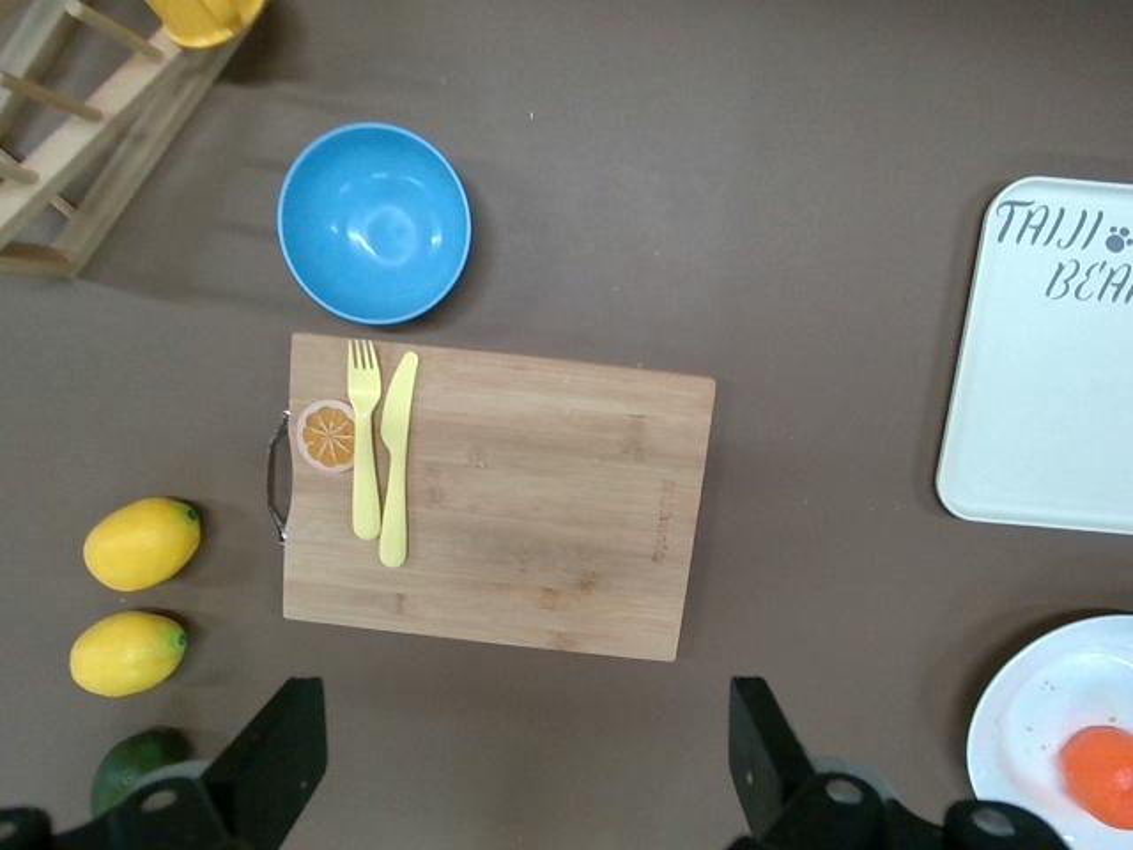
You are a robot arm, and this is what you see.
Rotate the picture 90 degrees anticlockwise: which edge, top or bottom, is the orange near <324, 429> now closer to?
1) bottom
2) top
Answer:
1) bottom
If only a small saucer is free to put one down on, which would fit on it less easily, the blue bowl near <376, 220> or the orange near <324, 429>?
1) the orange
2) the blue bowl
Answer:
2) the blue bowl
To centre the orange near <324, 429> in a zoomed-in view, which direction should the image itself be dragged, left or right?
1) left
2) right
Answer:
2) right
